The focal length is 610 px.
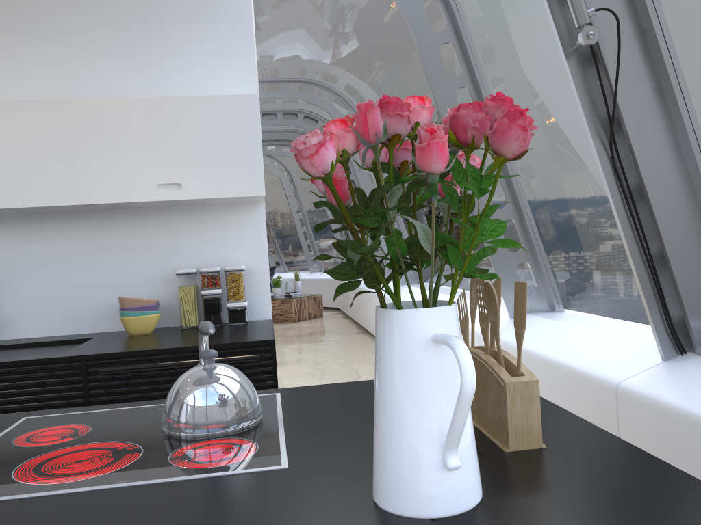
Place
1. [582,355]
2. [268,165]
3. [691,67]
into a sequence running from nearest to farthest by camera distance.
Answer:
[691,67]
[582,355]
[268,165]

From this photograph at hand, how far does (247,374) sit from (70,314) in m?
1.27

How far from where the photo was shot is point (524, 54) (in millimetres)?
3202

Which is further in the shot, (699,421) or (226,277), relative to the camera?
(226,277)

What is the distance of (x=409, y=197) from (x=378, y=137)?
14cm

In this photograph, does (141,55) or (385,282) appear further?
(141,55)

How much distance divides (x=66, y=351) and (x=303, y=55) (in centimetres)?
440

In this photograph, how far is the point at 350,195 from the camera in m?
0.91

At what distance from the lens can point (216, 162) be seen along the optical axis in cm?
303

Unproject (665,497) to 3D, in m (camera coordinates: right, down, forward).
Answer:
(0.44, 0.33, 0.85)

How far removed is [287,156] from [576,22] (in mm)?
9530

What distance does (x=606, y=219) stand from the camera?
3.02m

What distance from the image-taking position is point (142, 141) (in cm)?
298

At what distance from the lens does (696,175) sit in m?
2.28

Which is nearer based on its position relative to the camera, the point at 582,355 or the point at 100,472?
the point at 100,472

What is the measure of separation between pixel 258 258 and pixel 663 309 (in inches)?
80.1

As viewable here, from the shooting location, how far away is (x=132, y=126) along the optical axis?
297cm

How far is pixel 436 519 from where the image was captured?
2.70 feet

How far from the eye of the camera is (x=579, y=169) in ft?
10.1

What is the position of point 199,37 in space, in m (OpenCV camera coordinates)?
(-0.83, -1.24, 3.34)

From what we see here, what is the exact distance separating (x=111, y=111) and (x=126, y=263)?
825mm

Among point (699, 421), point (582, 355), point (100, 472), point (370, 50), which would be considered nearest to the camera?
point (100, 472)

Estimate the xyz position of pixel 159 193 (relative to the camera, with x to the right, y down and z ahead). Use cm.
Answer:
(-94, -34, 300)
